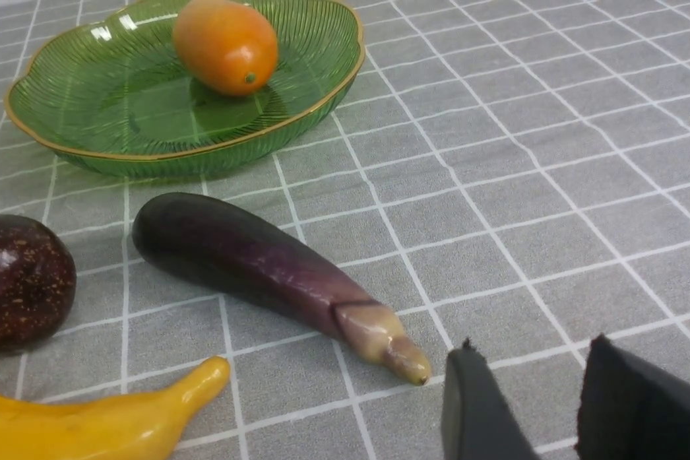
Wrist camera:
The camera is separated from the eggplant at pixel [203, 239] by 28.0 cm.
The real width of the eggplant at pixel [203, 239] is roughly 3.4 cm.
